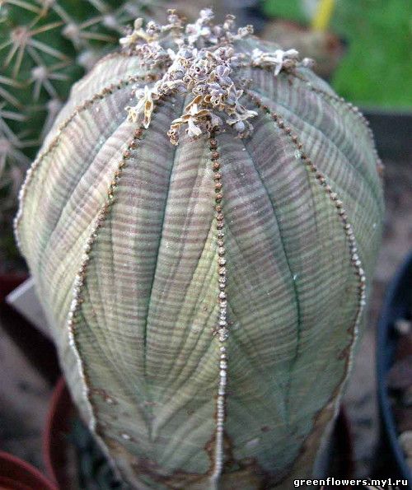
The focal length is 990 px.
the dried flower cluster seen at x=199, y=72 distance from lens = 21.5 centimetres
the background plant pot seen at x=102, y=473 range from camera = 31.1 centimetres
3D distance between the background plant pot seen at x=102, y=473 and pixel x=51, y=205 = 11.4 centimetres
pixel x=203, y=76 depth value = 21.5 centimetres
pixel x=51, y=205 z-depth = 23.2 centimetres
depth to pixel x=231, y=136 = 21.6 centimetres
est. distance pixel x=203, y=76 to the dried flower cluster seen at x=199, y=72 = 0.1 centimetres
